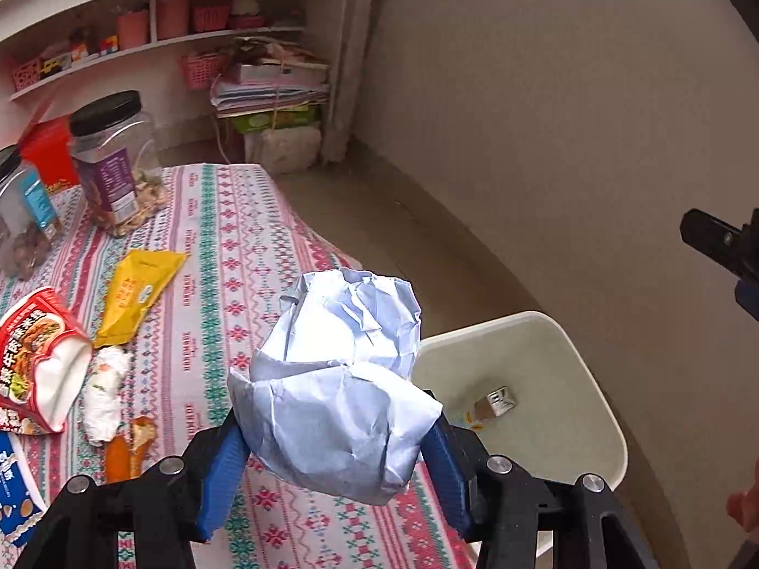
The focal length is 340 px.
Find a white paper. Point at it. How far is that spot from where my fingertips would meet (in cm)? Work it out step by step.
Where the fingertips would meet: at (335, 404), depth ~ 13.1 cm
White paper: at (329, 407), depth ~ 9.3 cm
Ahead = object depth - fingertip depth = 9.3 - 13.1 = -3.8 cm
Right of the fingertips ~ -0.2 cm
Down from the fingertips ~ -0.9 cm
Straight-line distance = sqrt(ahead**2 + right**2 + down**2) = sqrt((-3.8)**2 + (-0.2)**2 + (-0.9)**2) = 3.9 cm
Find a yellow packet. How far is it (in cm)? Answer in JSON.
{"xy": [143, 274], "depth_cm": 31.1}
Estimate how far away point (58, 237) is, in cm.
33.9
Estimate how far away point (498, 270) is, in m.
0.69
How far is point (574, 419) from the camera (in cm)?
31.4
